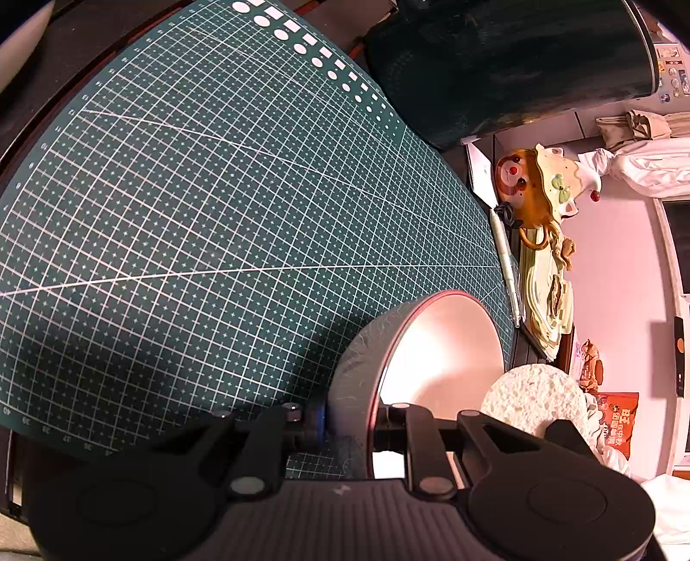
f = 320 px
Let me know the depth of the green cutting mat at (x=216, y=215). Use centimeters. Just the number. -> 12.4
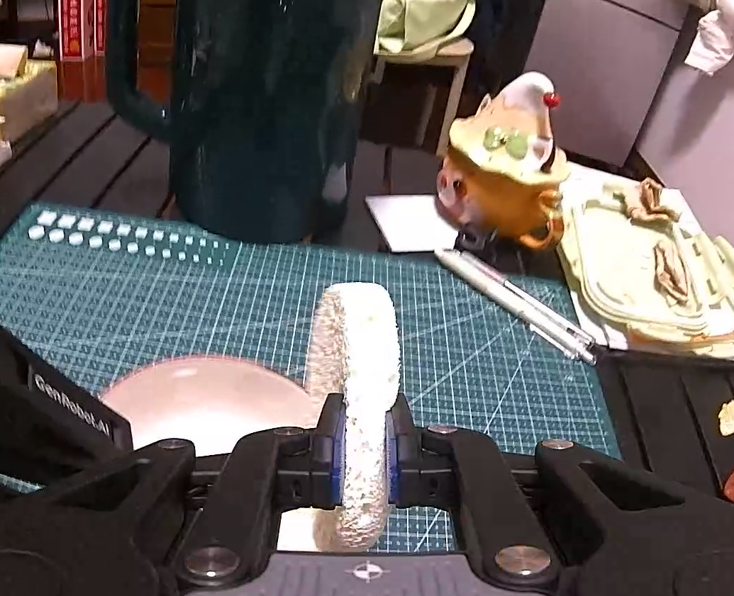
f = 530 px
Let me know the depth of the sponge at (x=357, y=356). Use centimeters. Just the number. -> 12.3
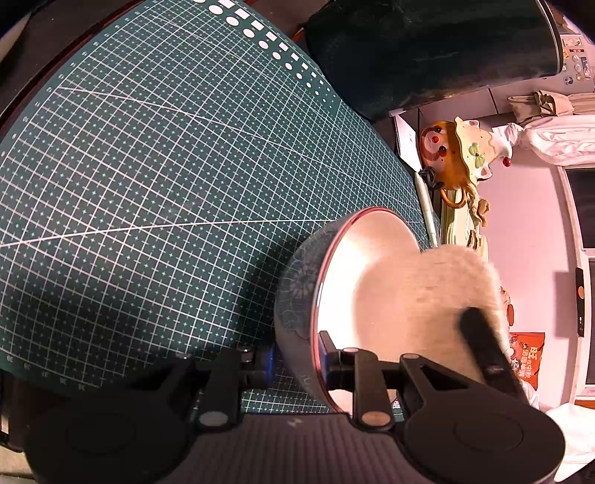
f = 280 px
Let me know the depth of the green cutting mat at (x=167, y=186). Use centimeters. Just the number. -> 12.7
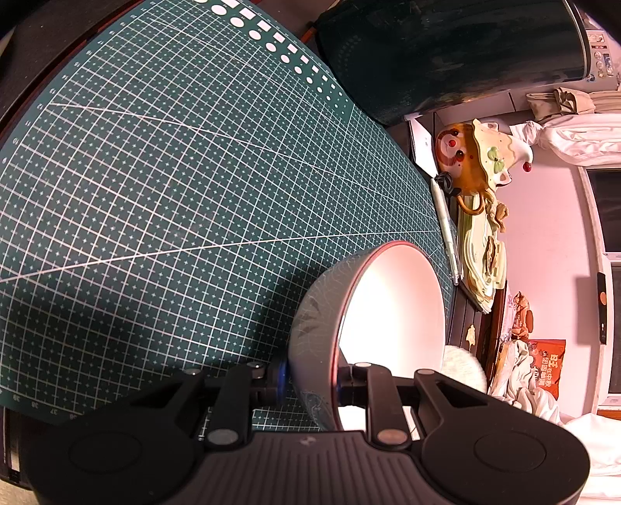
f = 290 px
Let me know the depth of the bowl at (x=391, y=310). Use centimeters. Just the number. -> 20.5
